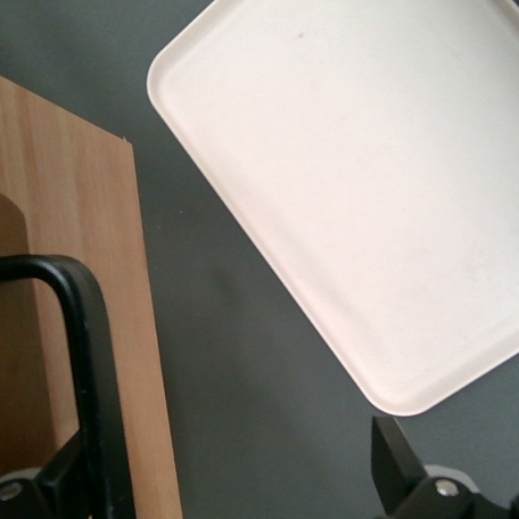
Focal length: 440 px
In the hand cam, gripper up or down to aim squarely at the black handle at (91,343)? Use a full sentence.
=> To point straight at the black handle at (91,343), the robot's hand shifts in its camera picture up.
Estimate the left/right move needed to align the gripper with the black handle at (91,343). Answer in cm. Use a full sentence.
=> The horizontal offset in the image from the tool tip to the black handle at (91,343) is 3.9 centimetres to the left.
